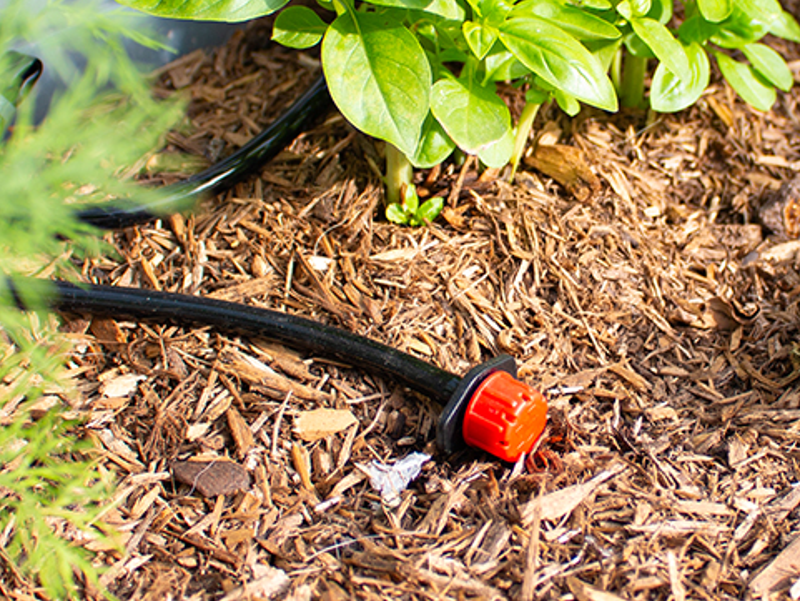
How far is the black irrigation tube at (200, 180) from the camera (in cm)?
57.2
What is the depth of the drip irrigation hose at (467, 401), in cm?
52.6
